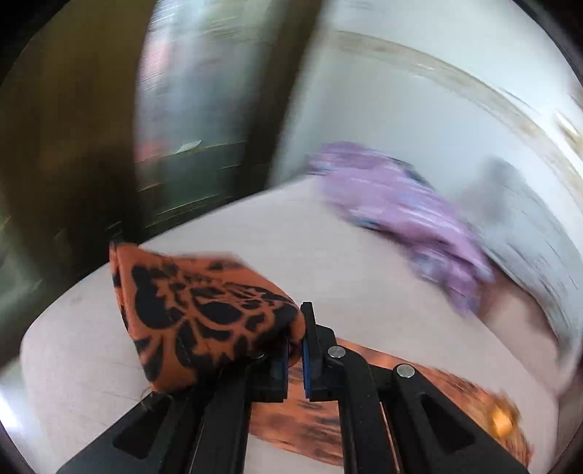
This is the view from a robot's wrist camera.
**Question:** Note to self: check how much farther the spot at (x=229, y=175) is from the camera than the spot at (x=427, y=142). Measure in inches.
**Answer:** 7.5 in

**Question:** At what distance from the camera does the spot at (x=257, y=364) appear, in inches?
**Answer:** 2.6 in

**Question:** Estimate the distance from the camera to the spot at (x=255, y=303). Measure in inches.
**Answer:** 3.1 in

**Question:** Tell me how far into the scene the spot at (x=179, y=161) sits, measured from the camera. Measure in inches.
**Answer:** 24.1 in

